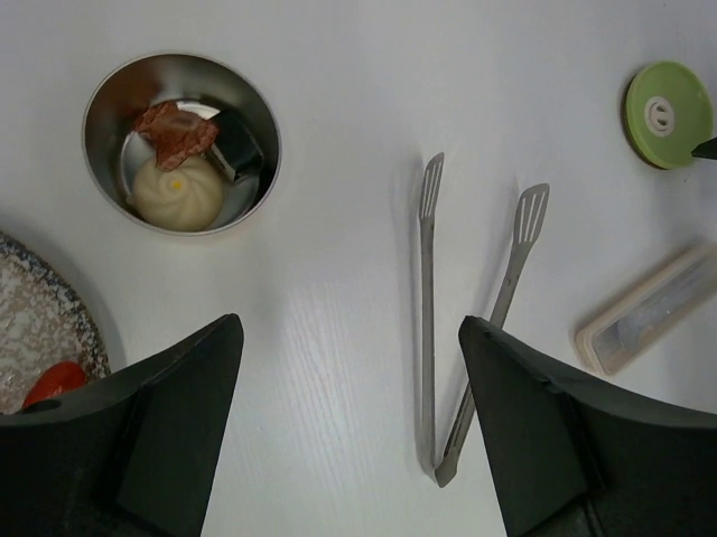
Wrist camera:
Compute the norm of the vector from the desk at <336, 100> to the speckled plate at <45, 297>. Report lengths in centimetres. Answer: I get 25.7 centimetres.
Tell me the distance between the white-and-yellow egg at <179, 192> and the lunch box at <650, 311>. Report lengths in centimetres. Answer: Estimated: 44.1 centimetres.
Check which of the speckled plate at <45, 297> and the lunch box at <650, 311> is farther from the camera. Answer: The lunch box is deeper.
